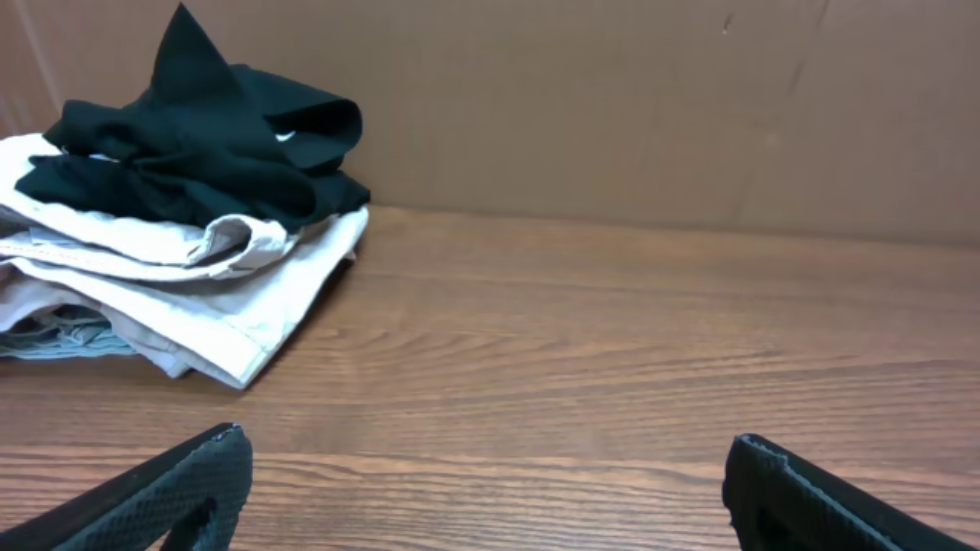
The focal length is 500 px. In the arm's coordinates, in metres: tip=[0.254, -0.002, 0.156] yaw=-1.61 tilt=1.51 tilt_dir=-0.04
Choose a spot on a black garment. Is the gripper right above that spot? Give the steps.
Black garment: pixel (205, 167)
Going straight down, the gripper lands: below the image
Offset right in the image ≈ -0.192 m
Offset up in the image ≈ 0.263 m
Image right, in the arm's axes = (cos(yaw), sin(yaw)) = (cos(-1.61), sin(-1.61)) = (-0.039, -0.999)
Image up, in the arm's axes = (-sin(yaw), cos(yaw)) = (0.999, -0.039)
Move = offset right * image right + offset up * image up = -0.192 * (-0.039, -0.999) + 0.263 * (0.999, -0.039) = (0.270, 0.182) m
Goal = tip + move = (0.254, -0.002) + (0.270, 0.182) = (0.524, 0.180) m
Length of the move = sqrt(0.270^2 + 0.182^2) = 0.326 m
Lined up (within 0.02 m)? 0.326 >= 0.02, so no
